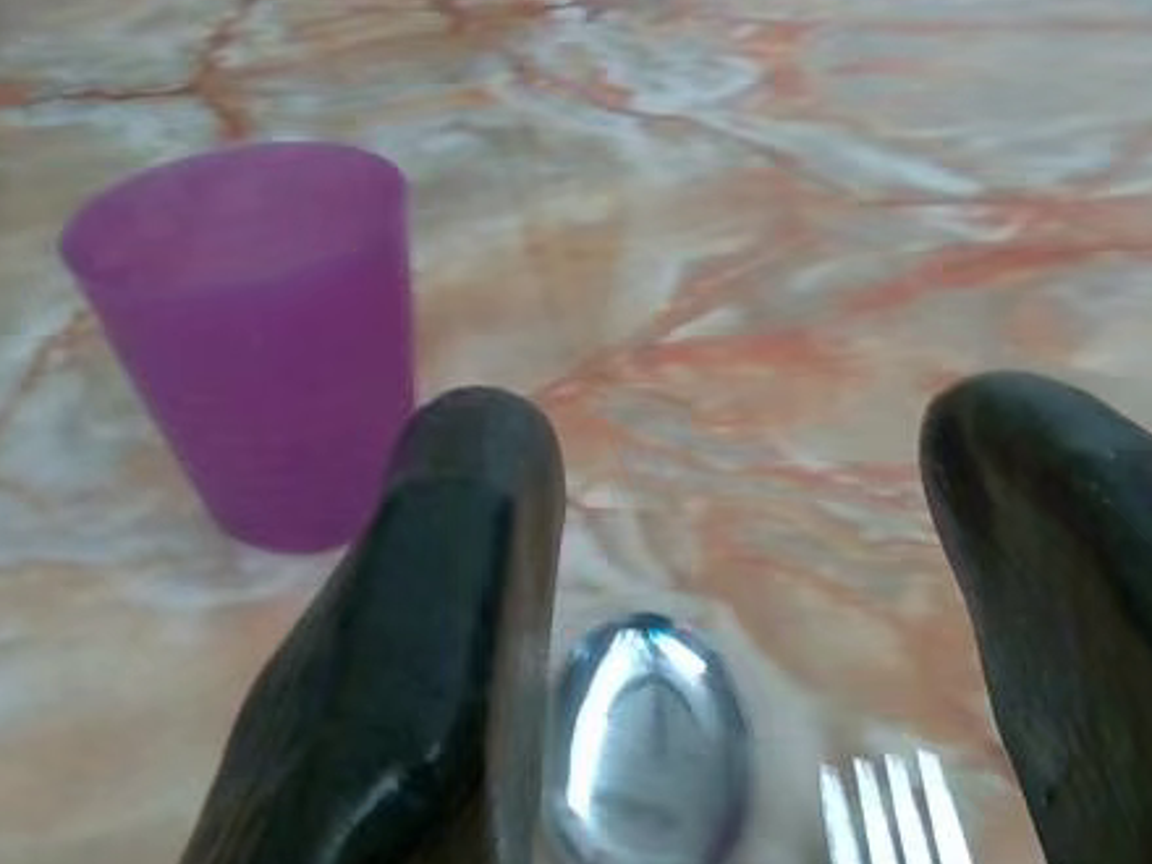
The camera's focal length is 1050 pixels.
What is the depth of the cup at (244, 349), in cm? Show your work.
Real size ≈ 6.1 cm
Edges: (118, 356), (411, 342)
Apparent size = √((411 − 118)² + (356 − 342)²) = 293 px
Depth = focal length × real size / apparent size = 1050 × 6.1 / 293 = 21.9 cm
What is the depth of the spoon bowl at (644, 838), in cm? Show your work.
Real size ≈ 3.4 cm
Edges: (549, 832), (737, 844)
Apparent size = √((737 − 549)² + (844 − 832)²) = 188 px
Depth = focal length × real size / apparent size = 1050 × 3.4 / 188 = 19.0 cm
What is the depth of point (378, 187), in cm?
22.9
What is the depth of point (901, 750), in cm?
20.4
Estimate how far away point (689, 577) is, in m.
0.24
